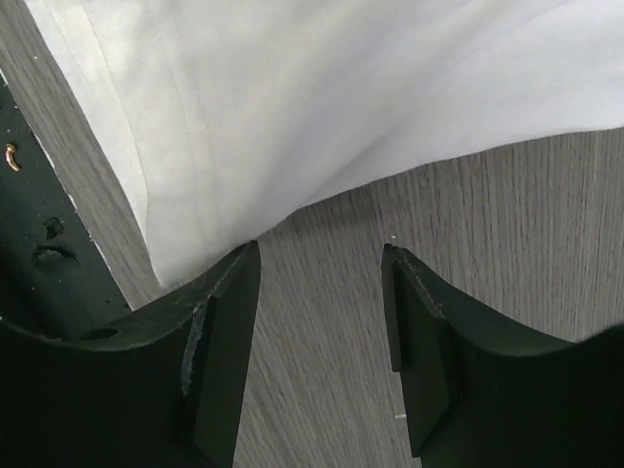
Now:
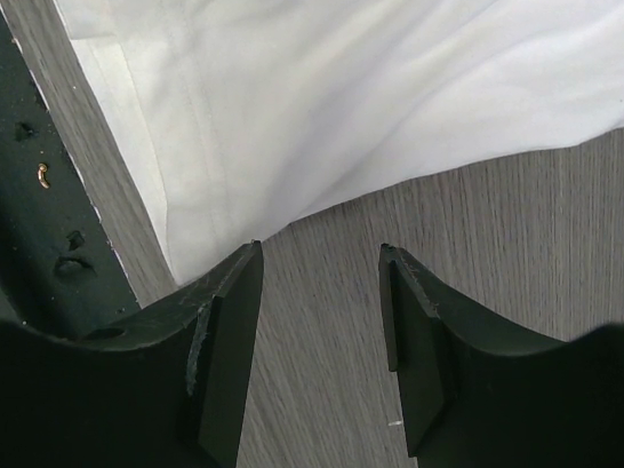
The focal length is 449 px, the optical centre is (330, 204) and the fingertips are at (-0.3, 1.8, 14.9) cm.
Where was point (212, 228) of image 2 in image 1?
[198, 223]
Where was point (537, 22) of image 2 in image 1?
out of view
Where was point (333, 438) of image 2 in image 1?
[336, 431]
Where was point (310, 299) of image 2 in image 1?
[312, 292]
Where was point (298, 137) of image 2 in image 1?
[299, 117]
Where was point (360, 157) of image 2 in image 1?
[371, 139]
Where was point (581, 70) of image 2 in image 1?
out of view
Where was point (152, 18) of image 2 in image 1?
out of view
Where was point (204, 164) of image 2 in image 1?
[189, 148]
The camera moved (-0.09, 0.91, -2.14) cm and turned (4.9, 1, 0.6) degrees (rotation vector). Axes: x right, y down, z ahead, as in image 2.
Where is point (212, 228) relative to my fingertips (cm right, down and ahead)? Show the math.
Match in image 1: (198, 223)
Lens distortion: small
Corrected for the turn = (198, 223) rotated by (-4.9, -1, -0.6) degrees = (189, 263)
Shift in y = 263 - 228 = 35 px
Pixels from centre = 263 - 204 = 59 px
Depth = (focal length * move down - pixels from centre * move ahead) / shift = (449 * 0.91 - 59 * (-2.14)) / 35 = (408.59 - (-126.26)) / 35 = 534.85 / 35 = 15.3 cm
Right of the camera = (x - centre x) * depth / focal length = (212 - 330) * 15.3 / 449 = -4.0 cm
Down from the camera = (y - centre y) * depth / focal length = (228 - 204) * 15.3 / 449 = 0.8 cm
Offset = (right, down, depth) - fingertips = (-4.0, 0.8, 15.3) - (-0.3, 1.8, 14.9) = (-3.7, -1.0, 0.4) cm
Between the fingers? maybe
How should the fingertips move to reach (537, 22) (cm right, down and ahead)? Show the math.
Match in image 1: out of view, so can't triangulate
Estimated depth ~ 16.9 cm
Right of the camera = (x - centre x) * depth / focal length = (537 - 330) * 16.9 / 449 = 7.8 cm
Down from the camera = (y - centre y) * depth / focal length = (22 - 204) * 16.9 / 449 = -6.9 cm
Offset = (right, down, depth) - fingertips = (7.8, -6.9, 16.9) - (-0.3, 1.8, 14.9) = (8.1, -8.7, 2.0) cm
Between the fingers? no
